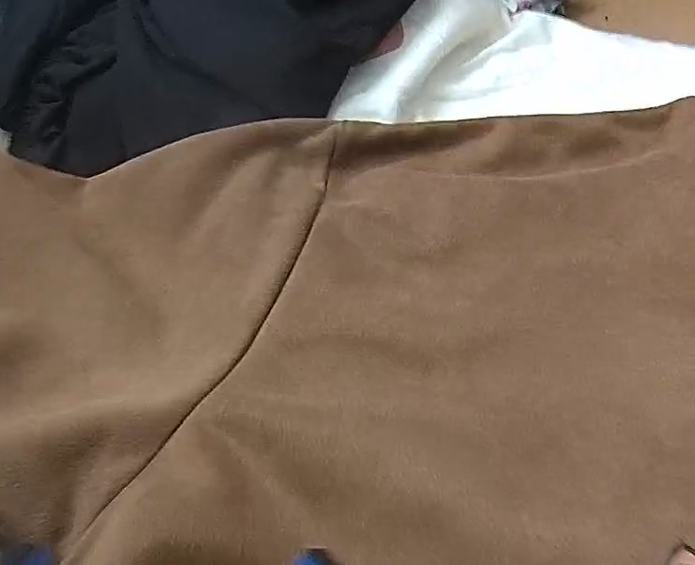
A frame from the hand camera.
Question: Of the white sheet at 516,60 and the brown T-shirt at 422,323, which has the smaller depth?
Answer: the brown T-shirt

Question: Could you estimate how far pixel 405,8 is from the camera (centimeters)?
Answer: 34.8 cm

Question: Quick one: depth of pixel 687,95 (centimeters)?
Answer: 31.3 cm

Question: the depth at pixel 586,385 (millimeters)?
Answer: 214 mm

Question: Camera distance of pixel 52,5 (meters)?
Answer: 0.357 m

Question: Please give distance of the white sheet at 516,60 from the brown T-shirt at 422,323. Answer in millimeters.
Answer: 191 mm

